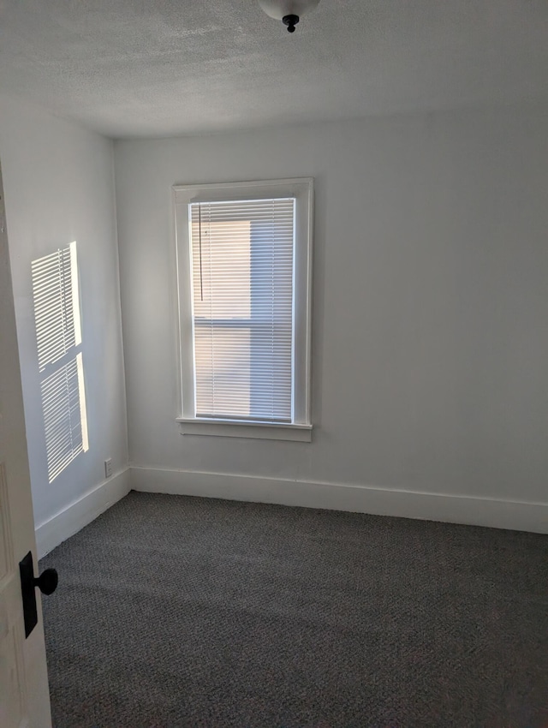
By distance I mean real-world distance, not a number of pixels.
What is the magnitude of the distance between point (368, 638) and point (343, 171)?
8.54 feet

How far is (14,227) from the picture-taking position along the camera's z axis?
254 centimetres

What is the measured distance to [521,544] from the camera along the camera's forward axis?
2.90 meters

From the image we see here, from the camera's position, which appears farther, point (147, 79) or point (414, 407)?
point (414, 407)

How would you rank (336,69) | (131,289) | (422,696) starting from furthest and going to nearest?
(131,289) > (336,69) > (422,696)

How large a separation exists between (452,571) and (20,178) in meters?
3.16

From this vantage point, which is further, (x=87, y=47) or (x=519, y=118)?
(x=519, y=118)

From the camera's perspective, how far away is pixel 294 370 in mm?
3285

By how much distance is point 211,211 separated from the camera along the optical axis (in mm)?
3266

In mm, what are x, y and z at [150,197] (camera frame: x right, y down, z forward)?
(-865, -1164, 3357)

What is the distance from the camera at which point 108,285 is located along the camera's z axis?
3367 mm

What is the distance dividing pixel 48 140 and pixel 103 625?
260 cm

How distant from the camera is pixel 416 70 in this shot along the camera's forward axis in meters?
2.25

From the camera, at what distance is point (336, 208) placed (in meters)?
3.08

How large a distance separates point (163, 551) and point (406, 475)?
1.63 meters

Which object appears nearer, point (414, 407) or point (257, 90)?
point (257, 90)

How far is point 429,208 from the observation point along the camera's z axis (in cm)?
296

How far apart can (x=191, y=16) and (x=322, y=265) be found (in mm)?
1647

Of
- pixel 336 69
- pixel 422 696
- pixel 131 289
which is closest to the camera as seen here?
pixel 422 696

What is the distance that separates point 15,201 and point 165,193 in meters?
1.05

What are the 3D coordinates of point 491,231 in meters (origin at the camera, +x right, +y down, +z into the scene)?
(1.31, -0.79, 2.88)

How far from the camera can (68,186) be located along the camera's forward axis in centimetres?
293

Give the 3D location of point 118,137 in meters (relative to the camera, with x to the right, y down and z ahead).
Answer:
(-1.06, -1.55, 3.28)
